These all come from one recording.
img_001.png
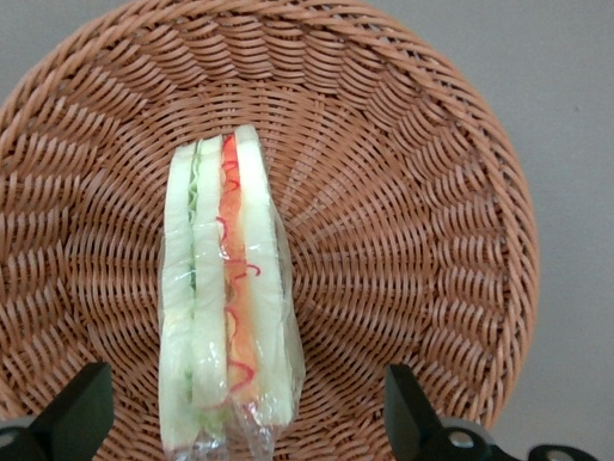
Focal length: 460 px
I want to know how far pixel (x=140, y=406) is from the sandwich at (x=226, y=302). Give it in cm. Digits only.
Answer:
14.8
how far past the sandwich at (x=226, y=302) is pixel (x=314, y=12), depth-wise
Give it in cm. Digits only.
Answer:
3.4
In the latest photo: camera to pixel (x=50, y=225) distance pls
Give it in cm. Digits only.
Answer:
25.5
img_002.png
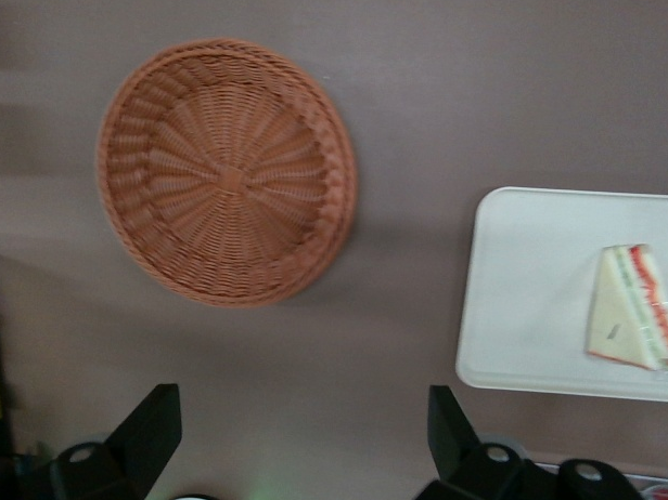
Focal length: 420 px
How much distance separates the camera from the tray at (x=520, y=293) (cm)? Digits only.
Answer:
52.2
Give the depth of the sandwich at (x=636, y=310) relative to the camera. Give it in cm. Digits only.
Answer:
47.5
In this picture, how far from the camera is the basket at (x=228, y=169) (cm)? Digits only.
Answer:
50.1
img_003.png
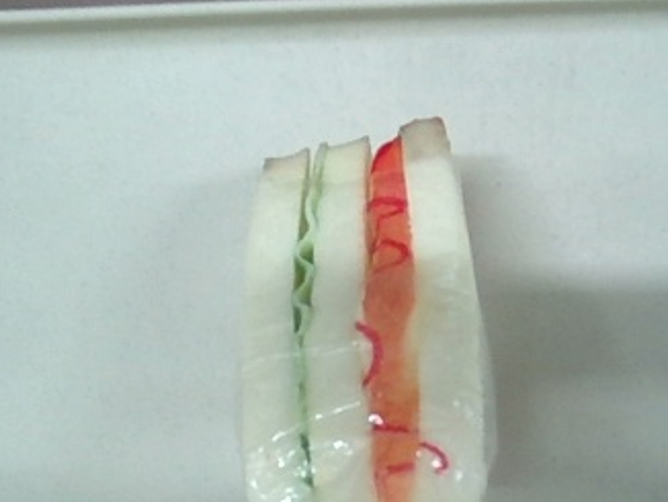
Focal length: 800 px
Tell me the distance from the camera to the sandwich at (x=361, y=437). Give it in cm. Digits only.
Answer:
14.8
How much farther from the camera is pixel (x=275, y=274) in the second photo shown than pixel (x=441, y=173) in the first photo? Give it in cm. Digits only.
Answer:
26.1
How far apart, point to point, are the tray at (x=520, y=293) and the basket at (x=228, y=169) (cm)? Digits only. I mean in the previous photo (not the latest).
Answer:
39.0
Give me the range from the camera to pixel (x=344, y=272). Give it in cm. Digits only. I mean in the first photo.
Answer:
27.0
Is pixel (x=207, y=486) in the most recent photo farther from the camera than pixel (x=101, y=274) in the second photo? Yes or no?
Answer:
No.
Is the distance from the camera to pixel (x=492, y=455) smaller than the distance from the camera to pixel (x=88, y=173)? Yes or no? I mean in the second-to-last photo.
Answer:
Yes.
